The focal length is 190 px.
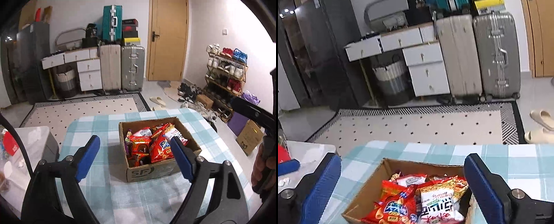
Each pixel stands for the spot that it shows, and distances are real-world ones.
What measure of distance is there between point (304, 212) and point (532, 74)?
93.12 inches

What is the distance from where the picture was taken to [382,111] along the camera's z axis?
2.093m

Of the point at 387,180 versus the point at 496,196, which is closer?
the point at 496,196

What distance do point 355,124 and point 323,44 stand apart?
107.7cm

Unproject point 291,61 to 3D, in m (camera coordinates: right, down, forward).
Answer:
(-1.937, -0.799, 2.396)

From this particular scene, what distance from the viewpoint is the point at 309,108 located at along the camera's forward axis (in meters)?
2.839

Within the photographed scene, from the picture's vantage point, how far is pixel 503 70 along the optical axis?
4.992 feet

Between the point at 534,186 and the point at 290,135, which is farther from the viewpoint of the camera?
the point at 290,135

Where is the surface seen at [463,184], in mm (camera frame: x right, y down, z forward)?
(91, 137, 329)

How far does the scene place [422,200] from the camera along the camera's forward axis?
29.5cm

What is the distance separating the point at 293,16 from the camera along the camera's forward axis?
1.963 meters

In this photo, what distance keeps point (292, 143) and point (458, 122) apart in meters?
1.279

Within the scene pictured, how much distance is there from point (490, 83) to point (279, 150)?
66.82 inches

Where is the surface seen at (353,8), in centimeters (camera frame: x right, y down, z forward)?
(-81.4, -138.0, 211.9)

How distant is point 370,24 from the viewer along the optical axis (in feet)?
6.990

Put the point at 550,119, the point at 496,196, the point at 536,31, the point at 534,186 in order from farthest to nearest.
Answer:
the point at 536,31, the point at 550,119, the point at 534,186, the point at 496,196

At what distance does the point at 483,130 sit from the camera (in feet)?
4.538

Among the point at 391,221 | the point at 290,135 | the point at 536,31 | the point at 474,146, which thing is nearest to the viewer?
the point at 391,221

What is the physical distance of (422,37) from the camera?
64.38 inches

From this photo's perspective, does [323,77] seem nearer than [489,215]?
No

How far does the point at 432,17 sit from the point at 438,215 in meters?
1.665

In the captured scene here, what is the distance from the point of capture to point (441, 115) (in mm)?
1713

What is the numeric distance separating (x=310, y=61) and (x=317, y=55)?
0.274 metres
